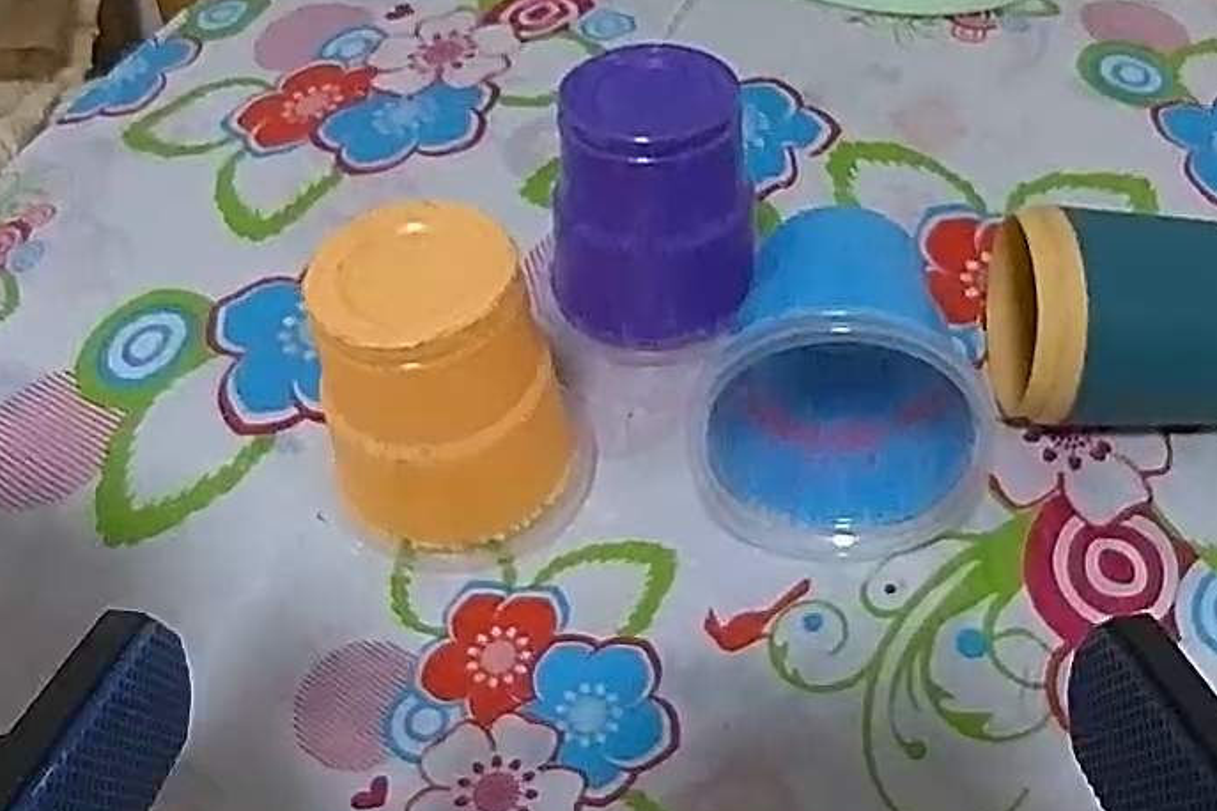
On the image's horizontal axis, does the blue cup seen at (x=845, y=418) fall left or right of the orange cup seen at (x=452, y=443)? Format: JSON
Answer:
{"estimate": "right"}
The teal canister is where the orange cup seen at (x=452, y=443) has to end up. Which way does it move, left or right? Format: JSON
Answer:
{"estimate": "right"}
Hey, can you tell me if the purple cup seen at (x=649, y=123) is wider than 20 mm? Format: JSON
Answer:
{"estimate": true}
